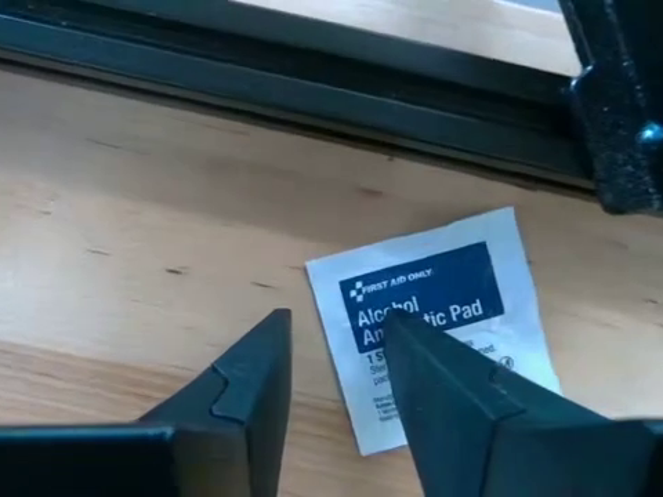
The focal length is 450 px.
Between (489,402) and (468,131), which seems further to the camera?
(468,131)

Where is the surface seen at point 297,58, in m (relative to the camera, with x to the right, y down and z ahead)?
(-0.007, -0.039, 0.090)

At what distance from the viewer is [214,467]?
0.139ft

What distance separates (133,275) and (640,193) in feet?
0.335

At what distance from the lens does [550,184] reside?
0.102 m

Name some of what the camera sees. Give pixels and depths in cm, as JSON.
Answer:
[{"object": "black frame rail", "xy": [265, 83], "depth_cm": 8.9}]

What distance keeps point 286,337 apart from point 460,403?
3.4 centimetres

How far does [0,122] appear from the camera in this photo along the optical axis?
9.6 cm

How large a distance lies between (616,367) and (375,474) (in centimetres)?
5.9

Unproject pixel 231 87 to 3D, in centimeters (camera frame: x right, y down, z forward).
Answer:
(-2.0, -3.3, 8.9)

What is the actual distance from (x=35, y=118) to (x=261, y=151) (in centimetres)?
5.2

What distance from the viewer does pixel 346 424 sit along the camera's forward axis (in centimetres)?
10.2

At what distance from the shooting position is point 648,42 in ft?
0.226

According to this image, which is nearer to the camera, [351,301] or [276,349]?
[276,349]

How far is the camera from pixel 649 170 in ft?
0.259

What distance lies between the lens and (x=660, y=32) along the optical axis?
0.222 feet

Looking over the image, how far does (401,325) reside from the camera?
0.096 meters
